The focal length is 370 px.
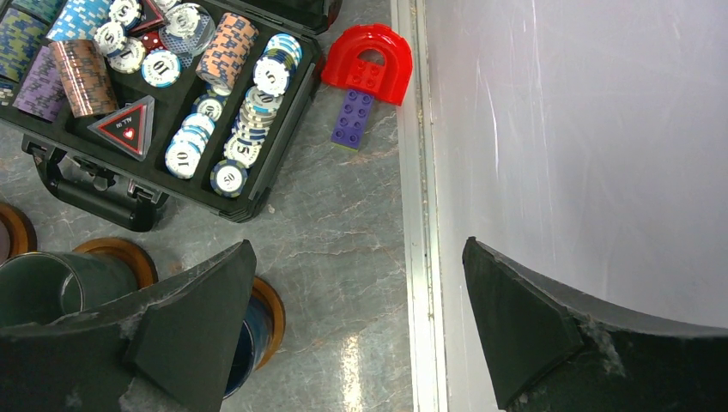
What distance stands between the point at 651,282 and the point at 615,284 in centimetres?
1.9

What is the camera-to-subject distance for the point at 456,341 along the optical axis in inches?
15.55

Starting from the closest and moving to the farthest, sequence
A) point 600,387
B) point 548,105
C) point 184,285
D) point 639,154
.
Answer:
point 600,387 < point 184,285 < point 639,154 < point 548,105

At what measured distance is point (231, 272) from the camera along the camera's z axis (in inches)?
4.80

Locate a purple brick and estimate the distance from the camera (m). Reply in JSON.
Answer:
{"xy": [352, 118], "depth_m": 0.415}

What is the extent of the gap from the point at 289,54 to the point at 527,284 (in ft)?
1.175

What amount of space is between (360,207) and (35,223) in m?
0.369

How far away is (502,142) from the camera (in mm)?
257

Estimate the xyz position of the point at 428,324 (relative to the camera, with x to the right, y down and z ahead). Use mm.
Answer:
(74, 130, 411)

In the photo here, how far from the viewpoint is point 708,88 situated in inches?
4.18

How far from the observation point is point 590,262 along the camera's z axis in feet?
0.537

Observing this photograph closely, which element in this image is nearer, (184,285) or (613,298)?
(184,285)

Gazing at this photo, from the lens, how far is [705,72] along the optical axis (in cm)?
10.7

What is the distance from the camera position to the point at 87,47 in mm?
351

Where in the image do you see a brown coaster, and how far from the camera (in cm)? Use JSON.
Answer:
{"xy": [120, 252], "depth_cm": 40.5}

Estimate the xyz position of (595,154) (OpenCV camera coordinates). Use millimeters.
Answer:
(100, -22, 158)

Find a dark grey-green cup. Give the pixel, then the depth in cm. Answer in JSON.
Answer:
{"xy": [42, 283], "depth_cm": 36.3}

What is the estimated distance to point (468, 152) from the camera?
34.1cm

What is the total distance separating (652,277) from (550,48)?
0.402ft

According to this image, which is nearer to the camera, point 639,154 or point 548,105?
point 639,154
